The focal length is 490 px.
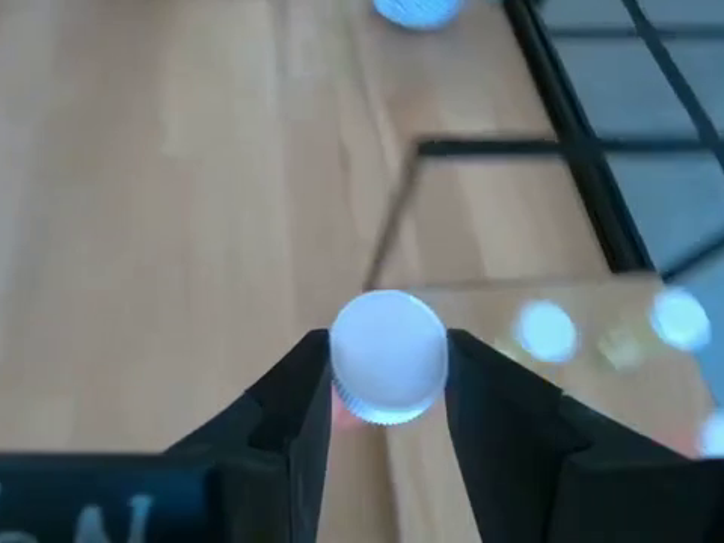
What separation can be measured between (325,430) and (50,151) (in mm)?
373

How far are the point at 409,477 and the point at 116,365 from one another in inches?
7.38

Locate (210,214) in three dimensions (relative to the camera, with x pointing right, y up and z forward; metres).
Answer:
(-0.112, 0.042, 0.354)

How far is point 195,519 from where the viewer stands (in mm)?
35

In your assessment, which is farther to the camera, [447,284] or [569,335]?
[447,284]

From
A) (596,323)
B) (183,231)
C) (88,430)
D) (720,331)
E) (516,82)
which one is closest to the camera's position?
(88,430)

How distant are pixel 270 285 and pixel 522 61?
0.34 meters

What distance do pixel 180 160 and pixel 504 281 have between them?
262 mm

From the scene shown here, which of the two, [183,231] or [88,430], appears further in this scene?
[183,231]

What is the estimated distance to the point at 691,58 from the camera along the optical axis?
6.261 feet

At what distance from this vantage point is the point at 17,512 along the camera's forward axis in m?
0.03

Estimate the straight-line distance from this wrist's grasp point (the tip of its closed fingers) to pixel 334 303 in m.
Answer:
0.23

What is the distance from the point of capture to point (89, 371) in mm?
291

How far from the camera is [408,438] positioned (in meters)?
0.26

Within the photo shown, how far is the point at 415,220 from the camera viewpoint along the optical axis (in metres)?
0.38

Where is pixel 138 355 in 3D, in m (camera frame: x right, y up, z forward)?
(-0.141, -0.053, 0.300)

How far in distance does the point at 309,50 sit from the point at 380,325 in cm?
41.1

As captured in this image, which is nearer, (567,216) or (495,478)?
(495,478)

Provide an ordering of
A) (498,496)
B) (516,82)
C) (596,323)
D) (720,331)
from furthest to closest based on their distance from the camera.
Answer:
(720,331)
(516,82)
(596,323)
(498,496)

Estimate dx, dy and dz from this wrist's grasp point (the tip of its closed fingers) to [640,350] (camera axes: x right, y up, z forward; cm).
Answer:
(14.6, -2.5, 16.2)

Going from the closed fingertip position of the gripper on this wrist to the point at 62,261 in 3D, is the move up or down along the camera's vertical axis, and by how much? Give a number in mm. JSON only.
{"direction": "up", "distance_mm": 25}

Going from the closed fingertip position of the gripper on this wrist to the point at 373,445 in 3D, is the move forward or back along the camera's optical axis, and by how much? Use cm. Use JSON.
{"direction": "forward", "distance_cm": 18.7}

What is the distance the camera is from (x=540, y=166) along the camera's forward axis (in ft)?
1.38

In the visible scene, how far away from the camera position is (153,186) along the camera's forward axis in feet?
1.17

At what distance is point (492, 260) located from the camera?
37.1 centimetres

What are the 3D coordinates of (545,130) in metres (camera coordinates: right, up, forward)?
(0.163, 0.126, 0.442)

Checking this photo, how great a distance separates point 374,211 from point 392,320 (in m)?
0.28
